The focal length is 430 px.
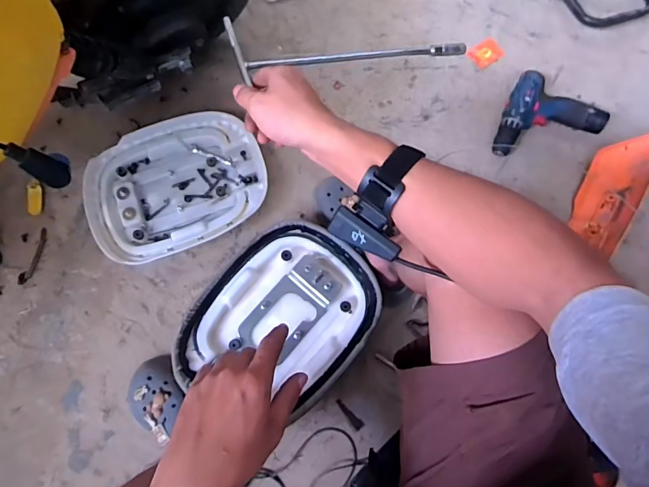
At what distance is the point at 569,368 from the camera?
0.918ft

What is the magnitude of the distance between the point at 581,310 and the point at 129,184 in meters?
0.803

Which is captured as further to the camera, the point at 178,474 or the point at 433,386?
the point at 433,386

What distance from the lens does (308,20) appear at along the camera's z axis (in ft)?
3.084

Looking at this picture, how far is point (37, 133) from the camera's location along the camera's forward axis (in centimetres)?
83.8

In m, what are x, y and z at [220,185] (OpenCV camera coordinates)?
(-0.211, -0.118, 0.857)

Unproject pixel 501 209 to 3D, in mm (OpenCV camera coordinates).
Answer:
(132, -25, 321)

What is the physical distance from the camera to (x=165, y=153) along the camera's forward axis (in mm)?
868

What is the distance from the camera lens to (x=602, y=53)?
91.5 cm

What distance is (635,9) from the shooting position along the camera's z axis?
0.896m

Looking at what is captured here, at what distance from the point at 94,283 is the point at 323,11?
0.753 metres

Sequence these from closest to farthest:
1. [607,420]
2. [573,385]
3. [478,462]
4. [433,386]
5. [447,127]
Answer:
[607,420]
[573,385]
[478,462]
[433,386]
[447,127]

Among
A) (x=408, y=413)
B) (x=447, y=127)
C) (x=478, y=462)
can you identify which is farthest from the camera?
(x=447, y=127)

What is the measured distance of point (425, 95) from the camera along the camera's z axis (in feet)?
2.983

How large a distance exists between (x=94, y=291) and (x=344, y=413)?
0.528 metres

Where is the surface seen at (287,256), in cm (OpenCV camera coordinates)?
(-6.8, 2.3, 76.9)

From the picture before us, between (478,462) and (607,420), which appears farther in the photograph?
(478,462)

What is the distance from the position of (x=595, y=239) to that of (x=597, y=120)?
23.8 cm

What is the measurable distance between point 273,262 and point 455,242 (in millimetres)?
467

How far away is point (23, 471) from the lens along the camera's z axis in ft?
2.398

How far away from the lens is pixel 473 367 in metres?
0.415

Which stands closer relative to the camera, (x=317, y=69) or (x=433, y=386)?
(x=433, y=386)

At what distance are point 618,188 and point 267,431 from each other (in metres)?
0.830
